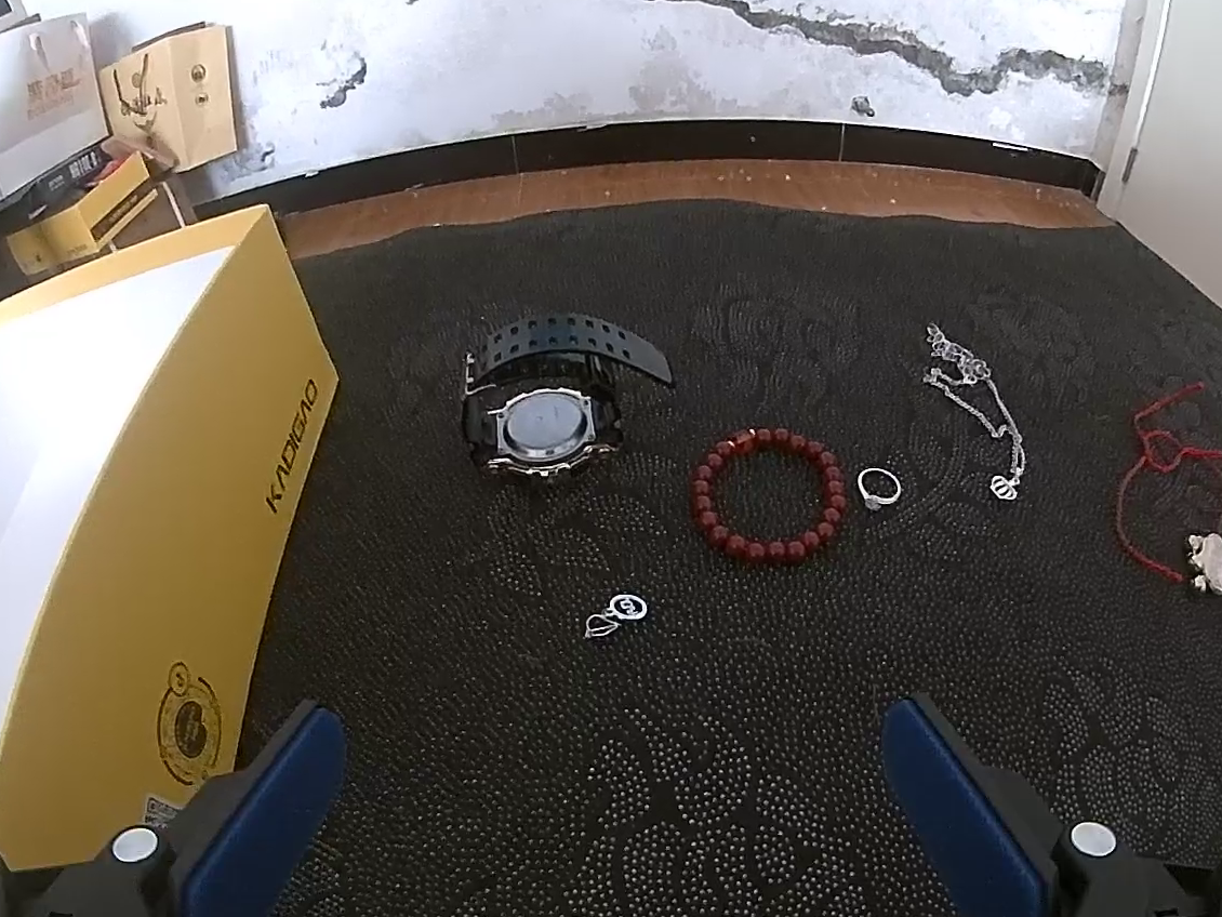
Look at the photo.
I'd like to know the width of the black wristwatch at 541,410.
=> 2.5 in
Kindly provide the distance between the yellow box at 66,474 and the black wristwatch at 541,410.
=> 11.6 in
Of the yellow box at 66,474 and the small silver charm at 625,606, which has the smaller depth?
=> the small silver charm
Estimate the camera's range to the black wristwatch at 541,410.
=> 11.0 in
